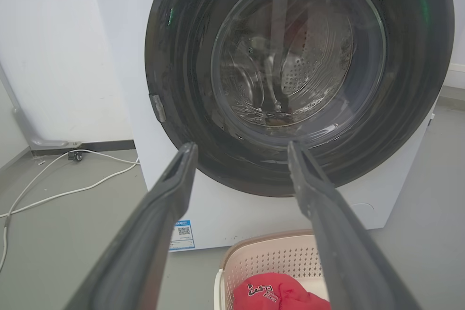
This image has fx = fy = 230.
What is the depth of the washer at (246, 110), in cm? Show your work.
Physical size ≈ 55.3 cm
Endpoints: (129, 110), (431, 110)
Size in pixels = 431 − 129 = 302 px
Depth = focal length × physical size ÷ size in pixels = 230 × 55.3 ÷ 302 = 42.1 cm
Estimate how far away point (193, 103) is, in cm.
39.6
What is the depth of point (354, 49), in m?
0.43
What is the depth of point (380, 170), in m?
0.55
